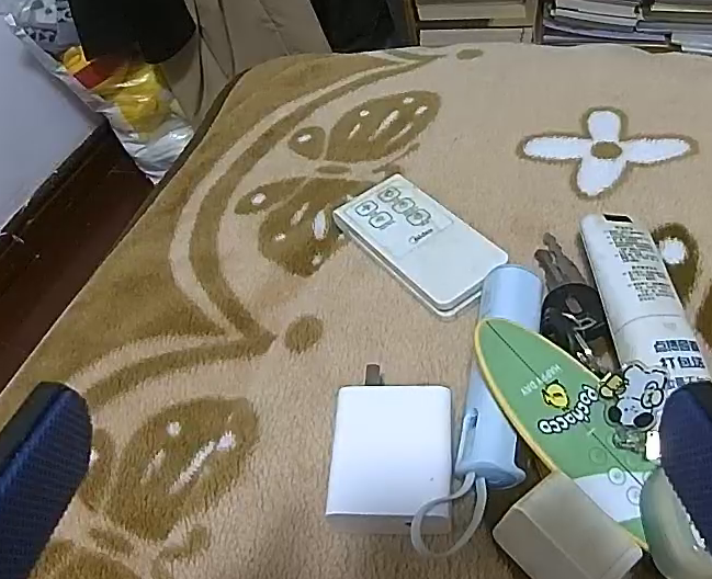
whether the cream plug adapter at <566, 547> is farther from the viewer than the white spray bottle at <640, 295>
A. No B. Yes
A. No
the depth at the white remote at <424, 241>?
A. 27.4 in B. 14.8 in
B. 14.8 in
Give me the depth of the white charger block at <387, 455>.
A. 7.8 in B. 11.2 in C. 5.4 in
B. 11.2 in
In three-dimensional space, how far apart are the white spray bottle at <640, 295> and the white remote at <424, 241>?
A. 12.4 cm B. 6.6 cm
A. 12.4 cm
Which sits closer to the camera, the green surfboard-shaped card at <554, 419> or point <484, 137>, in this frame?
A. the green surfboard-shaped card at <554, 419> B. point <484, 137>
A. the green surfboard-shaped card at <554, 419>
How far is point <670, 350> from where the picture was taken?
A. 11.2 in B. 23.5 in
A. 11.2 in
